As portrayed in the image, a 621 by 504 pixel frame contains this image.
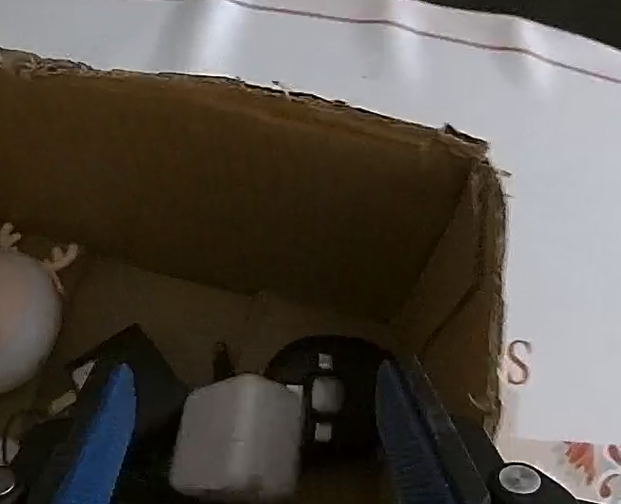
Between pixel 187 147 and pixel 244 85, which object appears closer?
pixel 244 85

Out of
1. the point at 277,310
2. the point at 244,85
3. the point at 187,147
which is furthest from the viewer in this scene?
the point at 277,310

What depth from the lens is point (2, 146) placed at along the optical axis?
201 millimetres

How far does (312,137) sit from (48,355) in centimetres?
17.4

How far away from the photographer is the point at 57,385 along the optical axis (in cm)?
25.0

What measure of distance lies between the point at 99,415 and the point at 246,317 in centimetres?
18.0

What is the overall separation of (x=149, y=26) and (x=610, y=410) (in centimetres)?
37.7

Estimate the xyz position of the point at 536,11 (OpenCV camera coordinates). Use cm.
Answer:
(23.7, -24.1, 52.9)

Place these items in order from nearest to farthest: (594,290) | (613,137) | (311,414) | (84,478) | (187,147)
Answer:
(84,478) → (187,147) → (311,414) → (594,290) → (613,137)

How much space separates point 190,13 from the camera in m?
0.374

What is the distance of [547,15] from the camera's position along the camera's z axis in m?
0.527

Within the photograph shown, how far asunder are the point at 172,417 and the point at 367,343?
8.8cm

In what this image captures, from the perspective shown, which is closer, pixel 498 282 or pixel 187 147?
pixel 498 282

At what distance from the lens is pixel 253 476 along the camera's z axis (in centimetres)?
18.8

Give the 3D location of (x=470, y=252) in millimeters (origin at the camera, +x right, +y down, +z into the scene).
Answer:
(43, 0, 152)

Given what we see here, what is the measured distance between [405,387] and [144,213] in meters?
0.152

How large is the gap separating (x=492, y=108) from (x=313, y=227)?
20.9cm

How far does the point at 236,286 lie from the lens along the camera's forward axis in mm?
273

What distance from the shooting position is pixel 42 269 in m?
0.250

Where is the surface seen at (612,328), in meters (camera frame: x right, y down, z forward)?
(0.170, 0.044, 0.294)

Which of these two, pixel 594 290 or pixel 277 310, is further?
pixel 594 290

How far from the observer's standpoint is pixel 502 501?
7.6cm

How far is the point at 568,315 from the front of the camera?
11.66 inches
